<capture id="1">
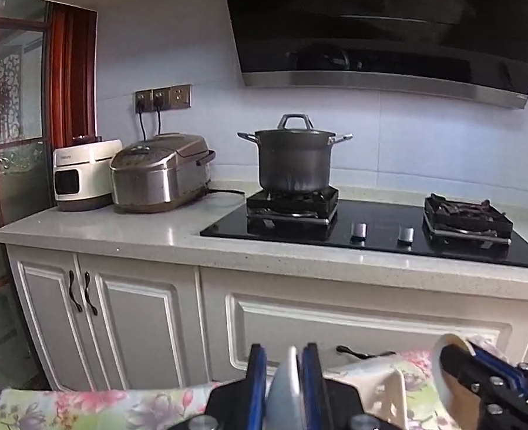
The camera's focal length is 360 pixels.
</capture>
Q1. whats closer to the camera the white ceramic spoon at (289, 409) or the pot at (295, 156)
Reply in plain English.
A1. The white ceramic spoon is nearer the lens.

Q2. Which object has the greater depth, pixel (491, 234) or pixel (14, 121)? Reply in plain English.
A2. It would be pixel (14, 121).

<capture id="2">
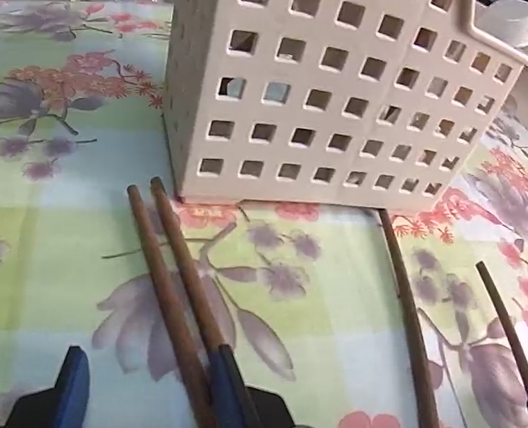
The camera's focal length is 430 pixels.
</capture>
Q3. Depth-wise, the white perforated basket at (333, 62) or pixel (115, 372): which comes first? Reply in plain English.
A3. Pixel (115, 372) is closest.

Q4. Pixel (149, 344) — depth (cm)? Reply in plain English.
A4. 13.3 centimetres from the camera.

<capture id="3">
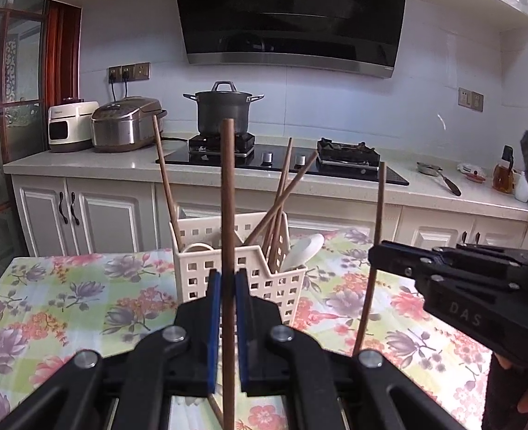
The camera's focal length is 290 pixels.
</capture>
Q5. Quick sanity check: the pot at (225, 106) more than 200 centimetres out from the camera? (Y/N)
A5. N

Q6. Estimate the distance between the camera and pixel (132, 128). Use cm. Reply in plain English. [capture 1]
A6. It's 140.7 centimetres away.

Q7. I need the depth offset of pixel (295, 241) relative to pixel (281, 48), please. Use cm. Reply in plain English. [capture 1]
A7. Approximately -25.9 centimetres.

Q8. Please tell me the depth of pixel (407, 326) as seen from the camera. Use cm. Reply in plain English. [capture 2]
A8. 17.3 centimetres.

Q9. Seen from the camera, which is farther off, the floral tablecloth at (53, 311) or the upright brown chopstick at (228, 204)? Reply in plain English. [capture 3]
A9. I'd go with the floral tablecloth.

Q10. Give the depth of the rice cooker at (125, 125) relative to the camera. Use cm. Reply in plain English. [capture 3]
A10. 98.3 centimetres or so.

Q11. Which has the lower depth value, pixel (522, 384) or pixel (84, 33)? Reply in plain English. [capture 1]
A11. Pixel (522, 384).

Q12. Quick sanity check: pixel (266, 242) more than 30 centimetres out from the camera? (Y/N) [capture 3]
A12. Y

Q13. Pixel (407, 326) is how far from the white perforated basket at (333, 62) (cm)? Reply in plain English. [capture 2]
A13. Looks like 10.9 centimetres.

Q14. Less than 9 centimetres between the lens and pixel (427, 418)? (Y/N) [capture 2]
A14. N

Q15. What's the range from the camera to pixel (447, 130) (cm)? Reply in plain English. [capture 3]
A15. I'd say 119.7 centimetres.

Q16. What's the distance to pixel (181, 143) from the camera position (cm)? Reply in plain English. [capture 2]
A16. Roughly 17.3 centimetres.

